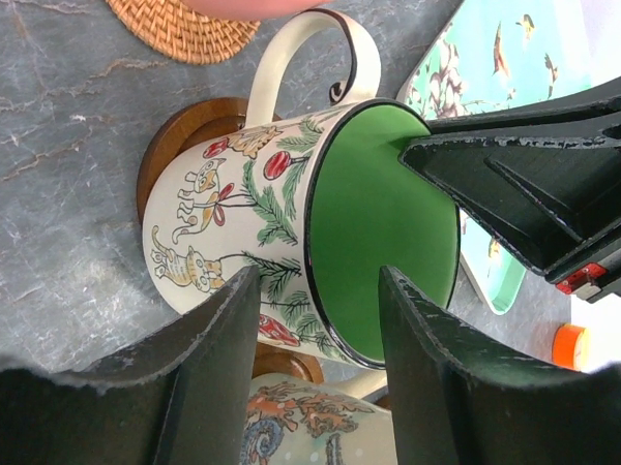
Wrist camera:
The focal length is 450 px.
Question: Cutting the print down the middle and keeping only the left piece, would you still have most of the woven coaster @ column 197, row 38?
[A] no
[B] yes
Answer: [B] yes

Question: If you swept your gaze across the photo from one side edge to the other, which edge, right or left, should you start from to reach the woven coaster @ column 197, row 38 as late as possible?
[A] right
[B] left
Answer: [A] right

